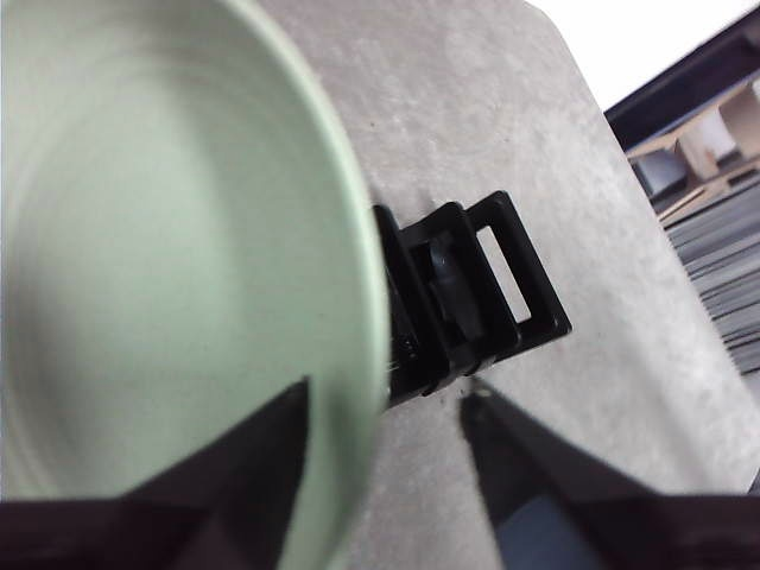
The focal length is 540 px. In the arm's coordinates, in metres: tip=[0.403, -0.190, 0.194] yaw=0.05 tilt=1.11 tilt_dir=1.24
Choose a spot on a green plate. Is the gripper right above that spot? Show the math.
Green plate: at (154, 261)
Going straight down, the gripper lands at: (150, 543)
Offset right in the image ≈ -0.049 m
Offset up in the image ≈ 0.062 m
Image right, in the arm's axes = (cos(yaw), sin(yaw)) = (cos(0.05), sin(0.05)) = (0.999, 0.050)
Image up, in the arm's axes = (-sin(yaw), cos(yaw)) = (-0.050, 0.999)
Move = offset right × image right + offset up × image up = -0.049 × (0.999, 0.050) + 0.062 × (-0.050, 0.999) = (-0.052, 0.059) m
New position = tip + move = (0.403, -0.190) + (-0.052, 0.059) = (0.351, -0.131) m
Length of the move = √((-0.052)² + 0.059²) = 0.079 m
Lined up (within 0.02 m)? 0.079 ≥ 0.02, so no
